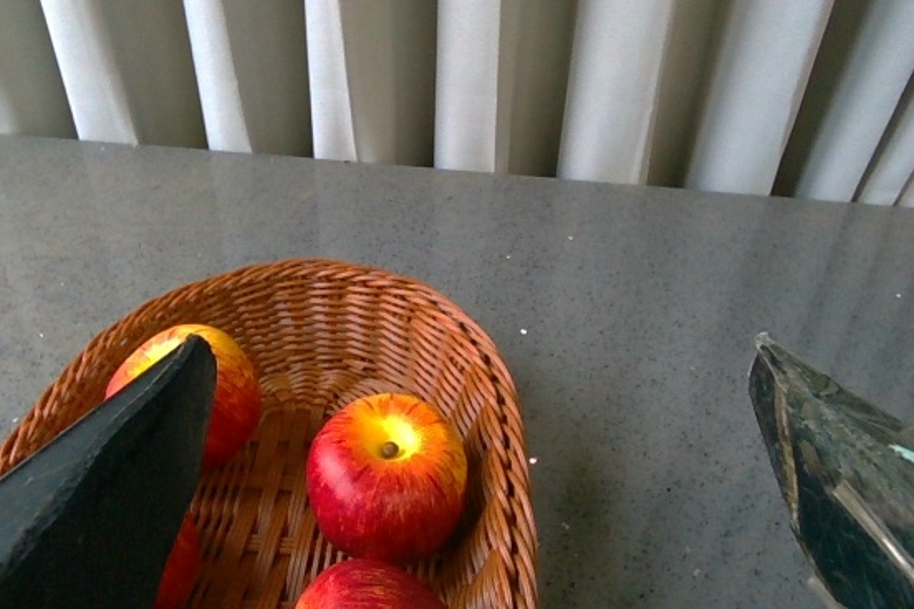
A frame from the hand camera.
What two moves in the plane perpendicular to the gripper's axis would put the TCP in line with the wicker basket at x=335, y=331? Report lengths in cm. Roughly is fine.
Move 6 centimeters to the left and 20 centimeters down.

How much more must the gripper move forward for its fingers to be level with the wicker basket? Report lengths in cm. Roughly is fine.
About 25 centimeters.

